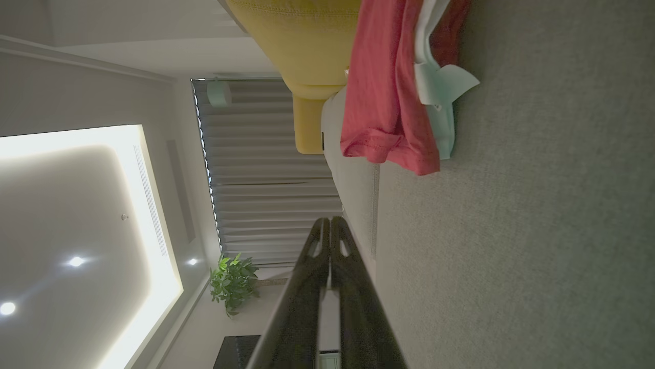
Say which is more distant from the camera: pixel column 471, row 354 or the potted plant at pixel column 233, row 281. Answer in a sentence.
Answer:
The potted plant at pixel column 233, row 281 is further.
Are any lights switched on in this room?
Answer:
Yes, the ceiling lights are on.
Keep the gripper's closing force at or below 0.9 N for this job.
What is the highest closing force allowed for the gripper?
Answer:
0.9 N
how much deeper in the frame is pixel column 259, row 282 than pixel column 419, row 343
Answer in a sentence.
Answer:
That's about 3.45 metres.
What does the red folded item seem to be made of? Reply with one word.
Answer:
Fabric
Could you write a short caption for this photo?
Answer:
A gripper's view of folded cloth on a grey surface in a room turned on its side.
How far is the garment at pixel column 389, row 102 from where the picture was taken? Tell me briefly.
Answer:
Approximately 0.19 metres.
